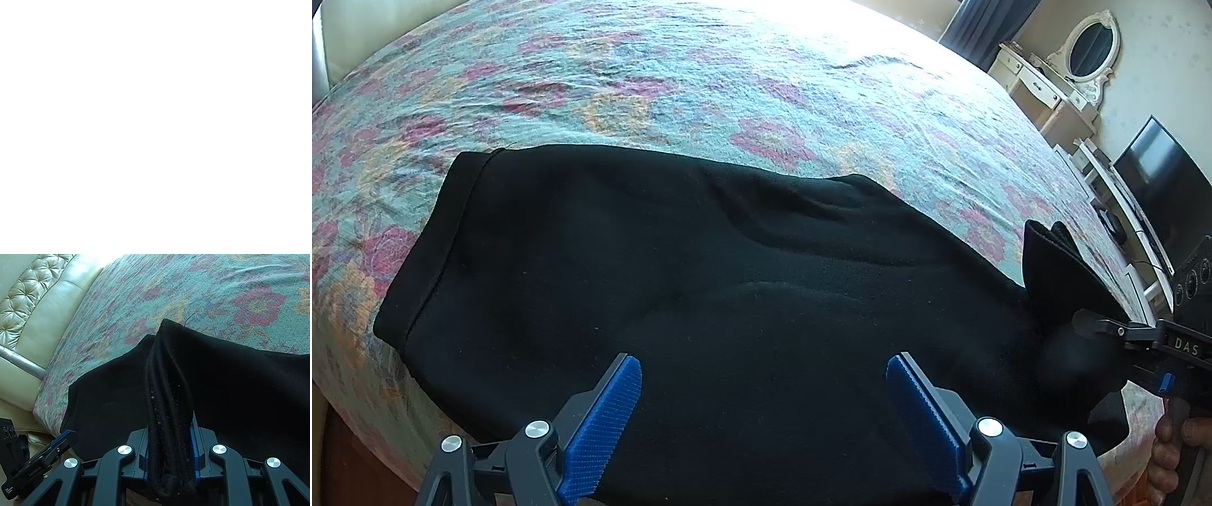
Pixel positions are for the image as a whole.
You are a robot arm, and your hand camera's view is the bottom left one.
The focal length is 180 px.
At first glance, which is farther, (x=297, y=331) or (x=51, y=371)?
(x=51, y=371)

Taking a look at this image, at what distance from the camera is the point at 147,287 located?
0.482m

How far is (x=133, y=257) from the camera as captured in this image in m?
0.808

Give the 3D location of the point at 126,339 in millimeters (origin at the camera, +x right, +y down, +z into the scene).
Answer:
(-70, -100, 428)

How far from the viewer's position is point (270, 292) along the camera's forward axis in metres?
0.197

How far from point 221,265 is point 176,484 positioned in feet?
1.263

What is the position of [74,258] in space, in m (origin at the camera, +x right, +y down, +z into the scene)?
(-0.708, -0.992, 1.109)

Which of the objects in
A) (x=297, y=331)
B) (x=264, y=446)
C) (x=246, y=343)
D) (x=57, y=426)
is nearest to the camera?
(x=264, y=446)

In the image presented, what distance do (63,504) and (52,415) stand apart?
732 millimetres

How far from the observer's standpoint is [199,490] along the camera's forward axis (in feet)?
0.233

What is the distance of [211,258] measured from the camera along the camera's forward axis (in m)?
0.330

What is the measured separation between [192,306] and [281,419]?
0.257 meters

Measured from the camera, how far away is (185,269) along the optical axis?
38.3cm

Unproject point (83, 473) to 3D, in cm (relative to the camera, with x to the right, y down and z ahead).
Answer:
(-3.5, 4.4, 7.1)

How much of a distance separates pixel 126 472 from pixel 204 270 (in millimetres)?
401

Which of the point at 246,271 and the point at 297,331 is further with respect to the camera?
the point at 246,271

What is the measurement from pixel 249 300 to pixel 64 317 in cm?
119.9

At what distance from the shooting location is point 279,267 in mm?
195

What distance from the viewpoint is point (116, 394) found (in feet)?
1.095

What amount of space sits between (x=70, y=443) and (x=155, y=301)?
0.362 metres

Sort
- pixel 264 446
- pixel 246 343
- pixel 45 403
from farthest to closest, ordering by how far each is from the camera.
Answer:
pixel 45 403 → pixel 246 343 → pixel 264 446

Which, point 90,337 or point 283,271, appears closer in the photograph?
point 283,271

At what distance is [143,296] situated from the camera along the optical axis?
47.4 cm
